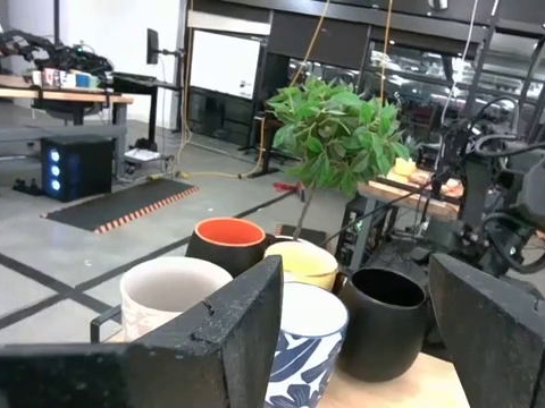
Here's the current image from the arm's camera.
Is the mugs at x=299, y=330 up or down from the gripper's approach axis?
Down

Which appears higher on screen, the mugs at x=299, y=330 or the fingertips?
The fingertips

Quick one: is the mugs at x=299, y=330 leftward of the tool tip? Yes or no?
Yes

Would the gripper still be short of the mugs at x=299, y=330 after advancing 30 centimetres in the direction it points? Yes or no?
No

